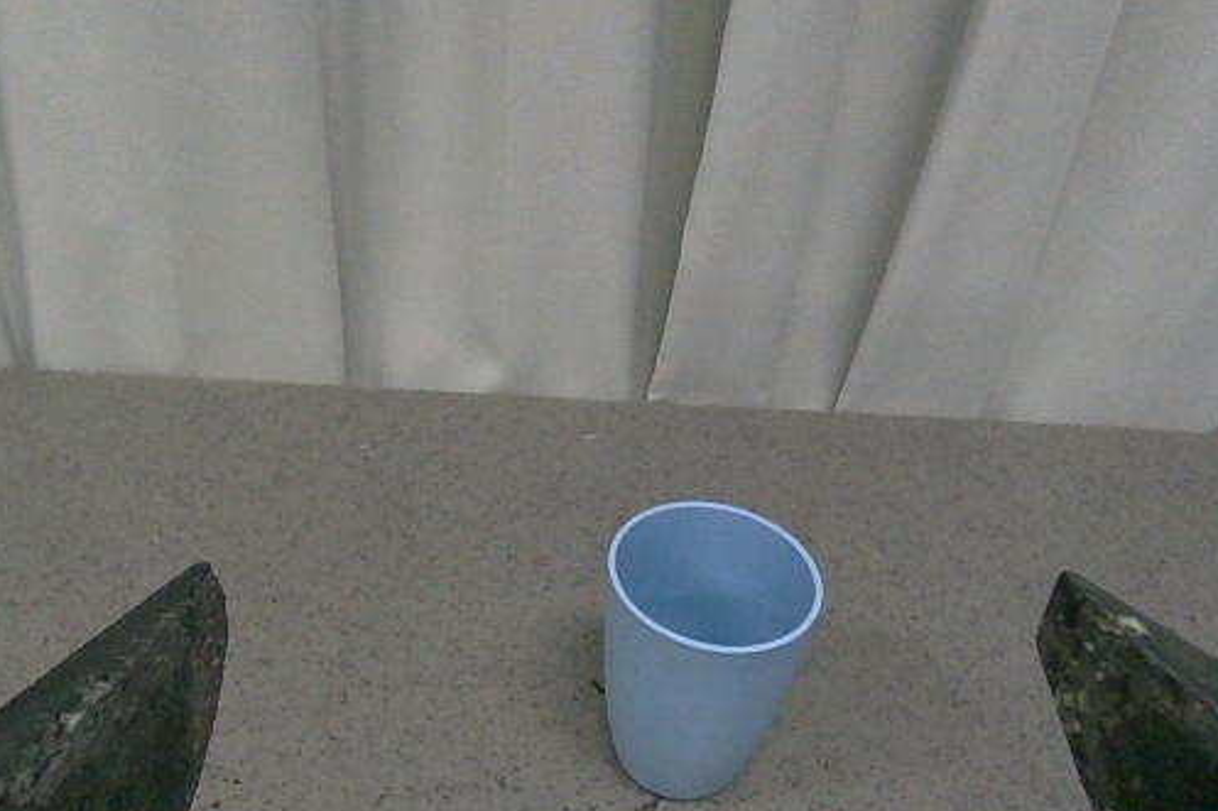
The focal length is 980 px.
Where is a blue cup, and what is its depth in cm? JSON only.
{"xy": [719, 591], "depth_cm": 40.9}
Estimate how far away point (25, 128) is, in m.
0.545
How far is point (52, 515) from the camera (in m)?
0.515
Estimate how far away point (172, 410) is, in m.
0.599
